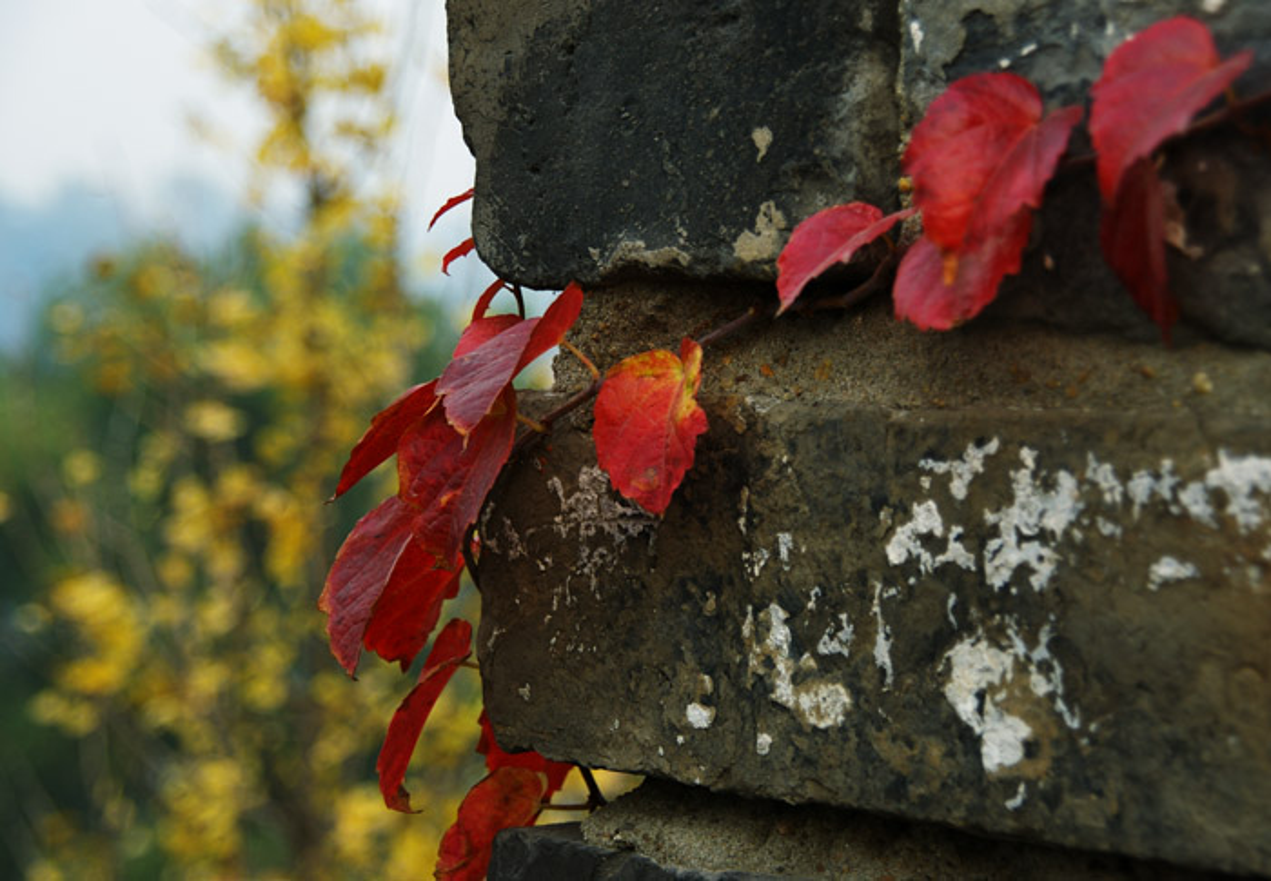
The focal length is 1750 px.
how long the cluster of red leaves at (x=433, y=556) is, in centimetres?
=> 17.0
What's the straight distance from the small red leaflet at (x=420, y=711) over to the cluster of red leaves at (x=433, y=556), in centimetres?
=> 5.1
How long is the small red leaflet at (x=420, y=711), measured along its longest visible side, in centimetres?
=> 5.3
